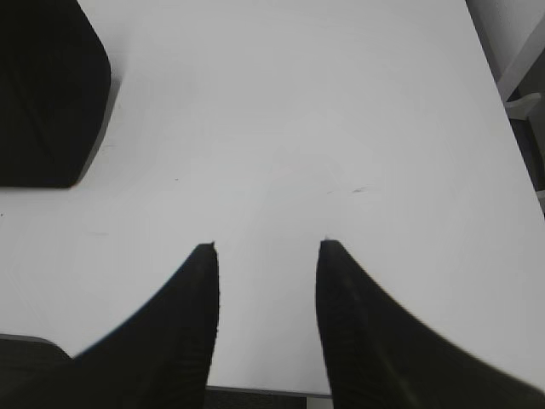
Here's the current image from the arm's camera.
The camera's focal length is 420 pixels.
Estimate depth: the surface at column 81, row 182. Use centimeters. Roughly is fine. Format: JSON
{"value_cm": 41}
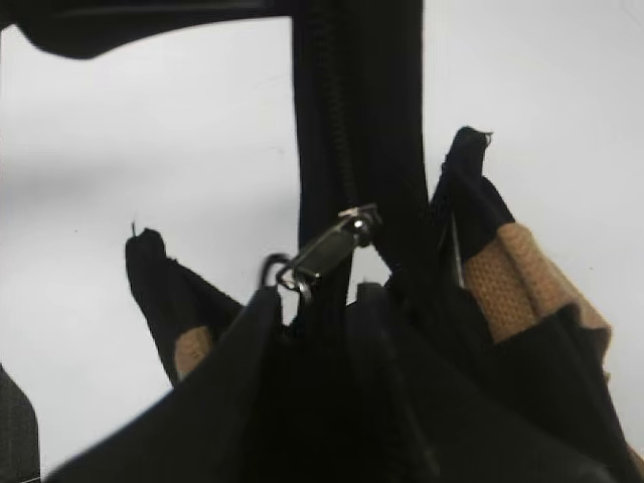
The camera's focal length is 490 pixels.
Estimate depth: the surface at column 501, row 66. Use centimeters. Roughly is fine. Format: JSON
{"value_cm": 41}
